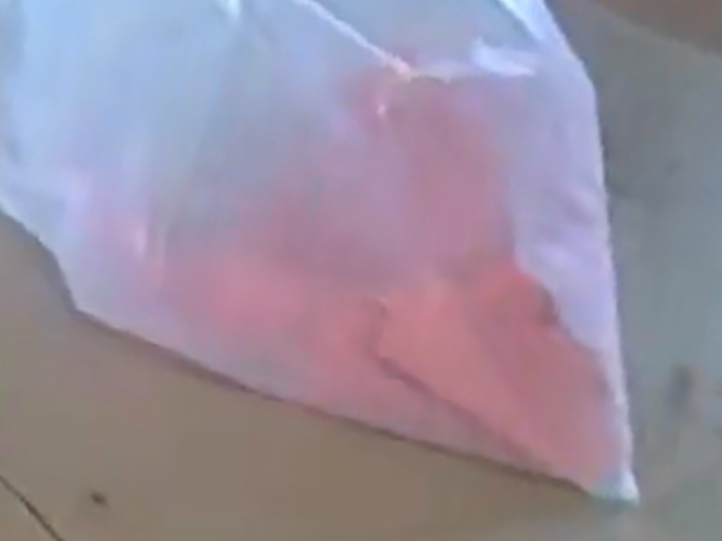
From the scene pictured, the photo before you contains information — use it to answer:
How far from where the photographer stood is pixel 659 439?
0.563 m

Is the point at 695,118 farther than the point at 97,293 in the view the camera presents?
Yes

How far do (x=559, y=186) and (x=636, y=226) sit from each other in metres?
0.113

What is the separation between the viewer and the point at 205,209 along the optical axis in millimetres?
547

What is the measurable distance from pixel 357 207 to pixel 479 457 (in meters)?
0.100

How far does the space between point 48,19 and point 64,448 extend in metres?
0.160

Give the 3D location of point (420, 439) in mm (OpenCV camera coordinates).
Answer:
(21, 61, 545)

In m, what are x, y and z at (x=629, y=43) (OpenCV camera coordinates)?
(0.144, -0.122, 0.839)

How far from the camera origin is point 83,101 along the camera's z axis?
55.8 centimetres

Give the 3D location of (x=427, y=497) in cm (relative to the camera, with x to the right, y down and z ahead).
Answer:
(2.4, 8.1, 53.8)

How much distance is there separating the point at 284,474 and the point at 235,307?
2.47 inches

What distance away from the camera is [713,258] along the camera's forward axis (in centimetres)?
63.3

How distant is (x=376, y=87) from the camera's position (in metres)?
0.554

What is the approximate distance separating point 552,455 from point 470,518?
1.48 inches

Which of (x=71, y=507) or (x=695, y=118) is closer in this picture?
(x=71, y=507)

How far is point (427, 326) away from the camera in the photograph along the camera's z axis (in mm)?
531

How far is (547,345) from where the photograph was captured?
543 mm

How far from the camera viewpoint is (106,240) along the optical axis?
0.547 m

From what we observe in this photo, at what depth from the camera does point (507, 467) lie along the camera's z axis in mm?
546

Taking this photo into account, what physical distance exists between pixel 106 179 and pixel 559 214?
0.164 m
